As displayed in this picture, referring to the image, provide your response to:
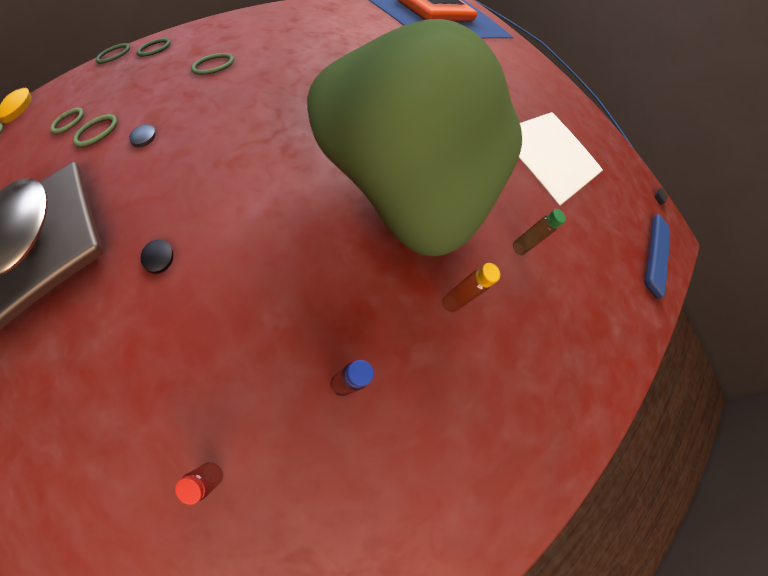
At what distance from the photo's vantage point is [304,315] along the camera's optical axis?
0.339 meters

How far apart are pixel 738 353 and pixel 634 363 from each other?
223.0cm

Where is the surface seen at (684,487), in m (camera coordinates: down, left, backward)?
(1.143, -1.722, -1.285)

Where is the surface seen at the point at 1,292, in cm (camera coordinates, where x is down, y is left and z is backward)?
(0.5, 39.6, -21.4)

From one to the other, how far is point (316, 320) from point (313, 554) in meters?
0.228

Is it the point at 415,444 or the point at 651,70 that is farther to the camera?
the point at 651,70

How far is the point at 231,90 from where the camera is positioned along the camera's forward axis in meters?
0.418

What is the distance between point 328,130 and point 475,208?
136 mm

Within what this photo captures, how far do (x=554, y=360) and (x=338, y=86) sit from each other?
385 millimetres

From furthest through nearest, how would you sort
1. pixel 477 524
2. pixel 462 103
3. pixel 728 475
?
pixel 728 475 > pixel 477 524 > pixel 462 103

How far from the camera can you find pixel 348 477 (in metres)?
0.294

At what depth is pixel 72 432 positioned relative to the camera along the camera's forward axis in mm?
227

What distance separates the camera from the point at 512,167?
12.57 inches

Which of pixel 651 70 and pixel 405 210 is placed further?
pixel 651 70

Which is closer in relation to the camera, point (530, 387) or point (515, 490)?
point (515, 490)

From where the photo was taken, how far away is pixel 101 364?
26.1cm

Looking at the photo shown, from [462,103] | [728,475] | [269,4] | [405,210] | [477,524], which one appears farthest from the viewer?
[728,475]

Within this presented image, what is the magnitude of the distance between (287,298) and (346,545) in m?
0.247

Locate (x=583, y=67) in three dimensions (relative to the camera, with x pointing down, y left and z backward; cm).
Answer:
(-128.4, -116.2, -156.4)

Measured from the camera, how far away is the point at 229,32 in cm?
46.7

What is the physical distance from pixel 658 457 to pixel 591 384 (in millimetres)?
1624

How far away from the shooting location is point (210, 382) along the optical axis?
29.1 centimetres

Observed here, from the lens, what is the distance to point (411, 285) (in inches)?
15.09
